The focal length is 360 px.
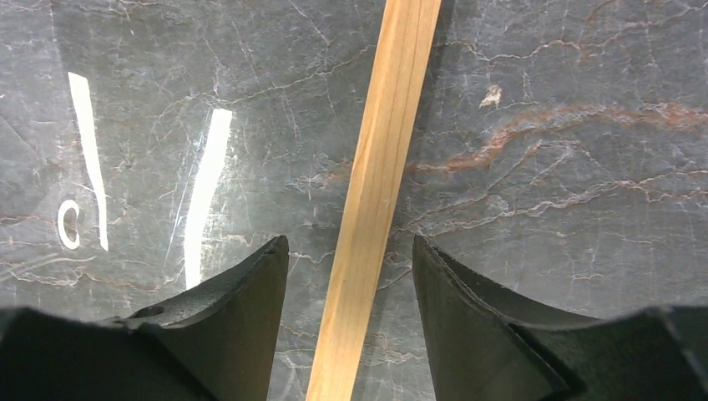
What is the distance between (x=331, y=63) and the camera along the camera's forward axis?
6.20 inches

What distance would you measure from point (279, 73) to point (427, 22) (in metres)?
0.067

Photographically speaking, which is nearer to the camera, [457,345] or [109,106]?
[457,345]

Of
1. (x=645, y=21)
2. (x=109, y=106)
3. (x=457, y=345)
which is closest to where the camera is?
(x=457, y=345)

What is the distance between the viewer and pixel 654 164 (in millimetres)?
155

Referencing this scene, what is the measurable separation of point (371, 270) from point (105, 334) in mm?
129

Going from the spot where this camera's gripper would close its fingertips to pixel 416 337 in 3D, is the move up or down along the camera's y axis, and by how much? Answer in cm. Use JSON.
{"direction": "down", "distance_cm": 5.0}

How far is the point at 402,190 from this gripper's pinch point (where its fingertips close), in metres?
0.036

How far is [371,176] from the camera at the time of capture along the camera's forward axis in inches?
6.16

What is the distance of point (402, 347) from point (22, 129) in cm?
21.3

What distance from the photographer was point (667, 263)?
6.39 inches

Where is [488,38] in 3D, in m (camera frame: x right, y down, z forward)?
(0.058, -0.069, 0.151)

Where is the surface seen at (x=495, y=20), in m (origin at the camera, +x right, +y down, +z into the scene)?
(0.060, -0.076, 0.150)

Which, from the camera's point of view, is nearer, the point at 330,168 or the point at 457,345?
the point at 457,345

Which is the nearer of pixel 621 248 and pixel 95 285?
pixel 621 248

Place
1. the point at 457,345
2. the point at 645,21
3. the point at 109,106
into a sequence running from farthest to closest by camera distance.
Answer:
the point at 109,106 → the point at 645,21 → the point at 457,345

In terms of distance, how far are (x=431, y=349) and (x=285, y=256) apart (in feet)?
0.214

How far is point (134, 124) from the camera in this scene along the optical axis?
16.8cm

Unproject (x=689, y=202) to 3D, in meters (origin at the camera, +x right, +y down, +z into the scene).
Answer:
(0.148, 0.000, 0.157)

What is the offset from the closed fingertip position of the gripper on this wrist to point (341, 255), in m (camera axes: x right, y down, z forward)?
(-0.004, 0.007, 0.017)

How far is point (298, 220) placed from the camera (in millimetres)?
171

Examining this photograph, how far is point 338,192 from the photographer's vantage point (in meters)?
0.167

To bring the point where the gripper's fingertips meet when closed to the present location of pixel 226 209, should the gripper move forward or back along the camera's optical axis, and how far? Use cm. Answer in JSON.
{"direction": "forward", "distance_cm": 2.3}

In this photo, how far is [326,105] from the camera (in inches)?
6.33

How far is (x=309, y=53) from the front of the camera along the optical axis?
0.517 ft

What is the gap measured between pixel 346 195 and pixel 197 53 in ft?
0.304

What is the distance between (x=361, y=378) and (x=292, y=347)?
39mm
